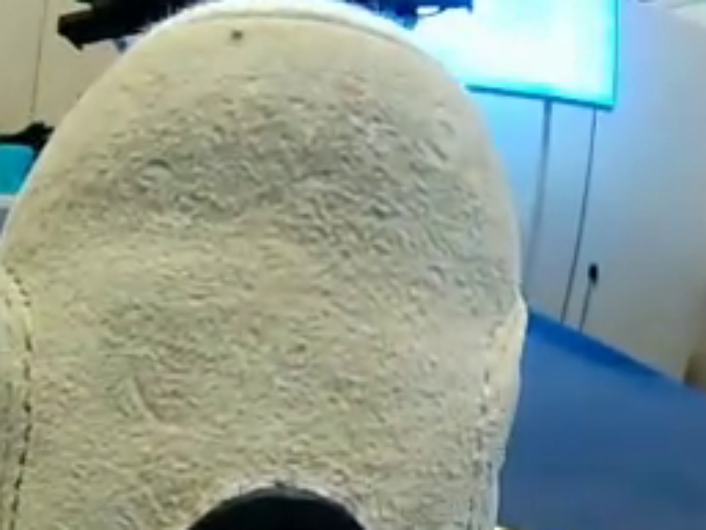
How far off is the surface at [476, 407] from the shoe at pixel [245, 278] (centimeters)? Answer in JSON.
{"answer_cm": 3.1}

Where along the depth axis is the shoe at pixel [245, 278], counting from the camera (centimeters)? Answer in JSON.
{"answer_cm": 6.1}

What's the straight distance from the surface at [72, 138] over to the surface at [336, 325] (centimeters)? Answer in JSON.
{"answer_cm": 3.8}

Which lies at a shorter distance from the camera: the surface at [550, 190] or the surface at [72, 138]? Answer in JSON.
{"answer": "surface at [72, 138]"}

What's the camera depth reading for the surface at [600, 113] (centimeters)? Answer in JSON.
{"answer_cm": 237.6}

